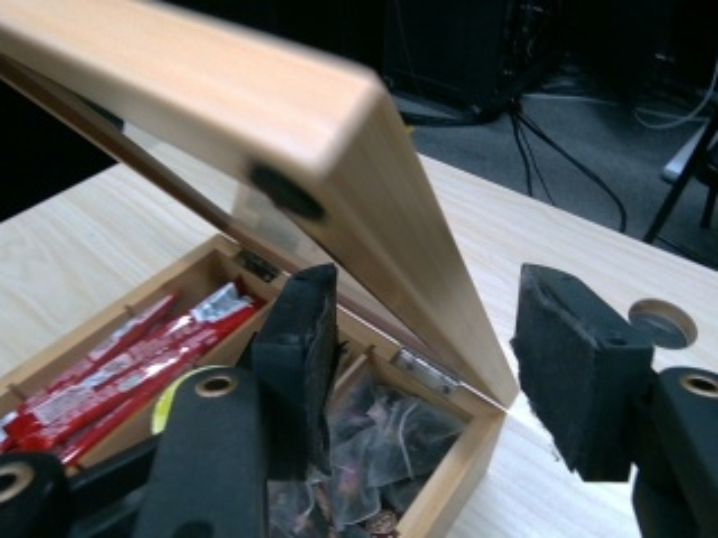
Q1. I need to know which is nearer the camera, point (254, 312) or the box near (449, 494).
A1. The nearer one is the box near (449, 494).

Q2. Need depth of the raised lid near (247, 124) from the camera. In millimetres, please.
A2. Its depth is about 53mm.

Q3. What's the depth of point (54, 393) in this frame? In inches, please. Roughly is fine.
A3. It's about 11in away.

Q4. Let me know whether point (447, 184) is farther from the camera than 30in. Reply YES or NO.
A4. NO

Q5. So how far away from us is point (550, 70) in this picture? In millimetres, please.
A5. About 1970mm.

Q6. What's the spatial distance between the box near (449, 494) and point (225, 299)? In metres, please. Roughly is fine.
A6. 0.19m or so.

